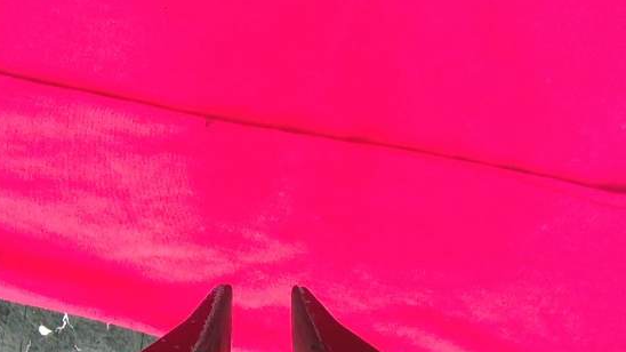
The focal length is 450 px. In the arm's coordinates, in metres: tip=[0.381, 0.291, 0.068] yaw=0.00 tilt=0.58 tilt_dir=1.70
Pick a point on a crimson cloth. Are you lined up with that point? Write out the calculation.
Crimson cloth: pixel (129, 135)
Spot straight below the gripper: (271, 247)
Error right in the image ≈ -0.059 m
Error up in the image ≈ 0.050 m
Image right, in the arm's axes = (cos(yaw), sin(yaw)) = (cos(0.00), sin(0.00)) = (1.000, 0.000)
Image up, in the arm's axes = (-sin(yaw), cos(yaw)) = (0.000, 1.000)
Move = error right × image right + error up × image up = -0.059 × (1.000, 0.000) + 0.050 × (0.000, 1.000) = (-0.059, 0.050) m
New position = tip + move = (0.381, 0.291) + (-0.059, 0.050) = (0.322, 0.341) m
Length of the move = √((-0.059)² + 0.050²) = 0.077 m
Lined up (within 0.02 m)? 0.077 ≥ 0.02, so no
